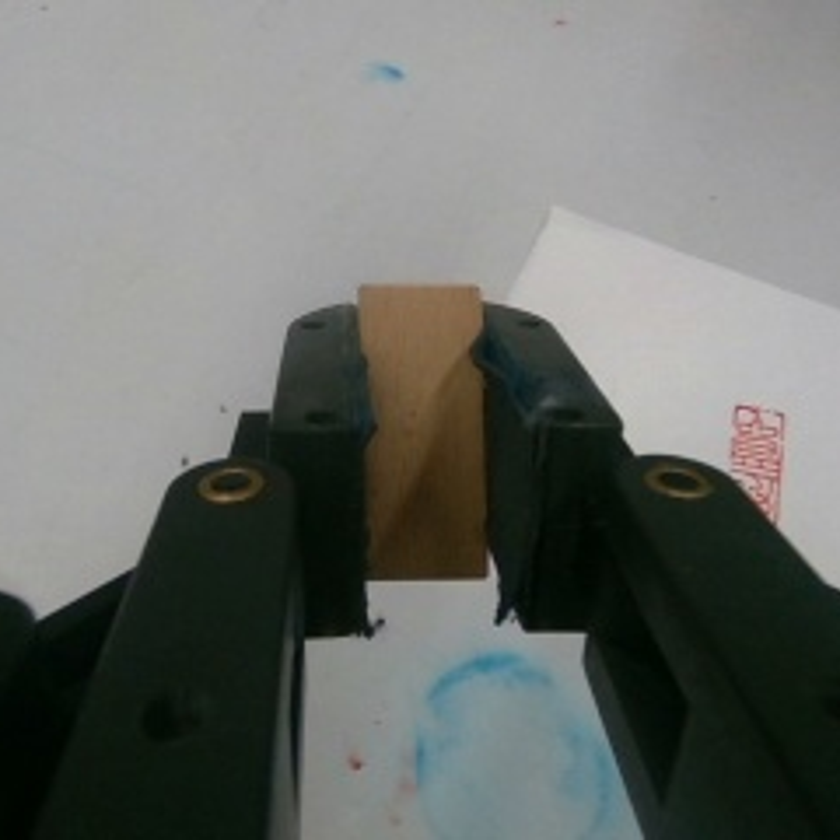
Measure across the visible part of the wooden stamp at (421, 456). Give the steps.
Real span ≈ 4.0 cm
Edges: (421, 288), (421, 579)
Span in the image = 579 − 288 = 291 px
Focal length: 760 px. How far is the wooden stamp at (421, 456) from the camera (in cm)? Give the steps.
Depth = focal length × real span / span in the image = 760 × 4.0 / 291 = 10.4 cm
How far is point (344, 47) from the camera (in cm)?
25.4
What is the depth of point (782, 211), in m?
0.22
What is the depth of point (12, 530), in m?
0.21
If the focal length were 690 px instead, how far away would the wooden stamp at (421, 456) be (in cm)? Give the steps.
Depth = focal length × real span / span in the image = 690 × 4.0 / 291 = 9.5 cm
